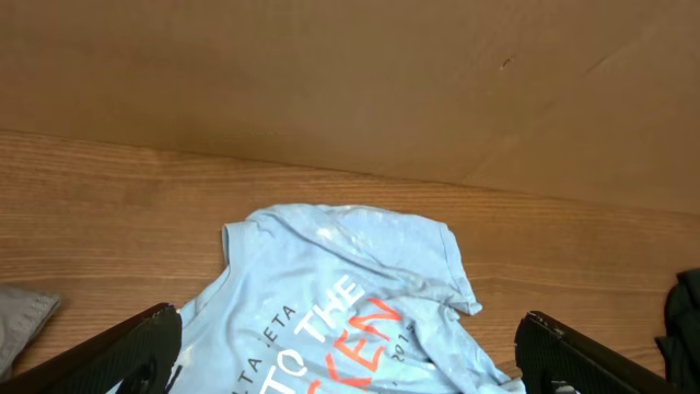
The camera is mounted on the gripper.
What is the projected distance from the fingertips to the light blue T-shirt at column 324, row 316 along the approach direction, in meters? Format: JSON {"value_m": 0.235}
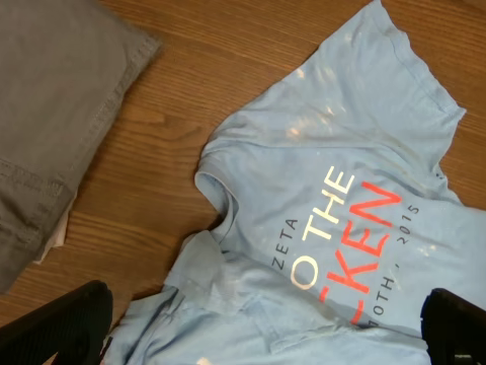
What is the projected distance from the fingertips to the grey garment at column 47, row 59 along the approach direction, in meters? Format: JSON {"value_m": 0.211}
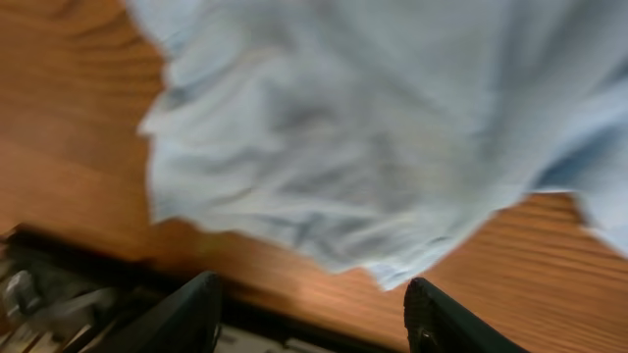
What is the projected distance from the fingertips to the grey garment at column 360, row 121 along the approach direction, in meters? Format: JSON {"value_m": 0.091}
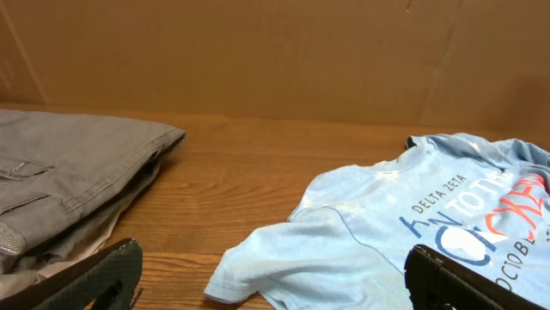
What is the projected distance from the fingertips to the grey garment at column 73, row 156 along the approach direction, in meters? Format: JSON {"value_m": 0.204}
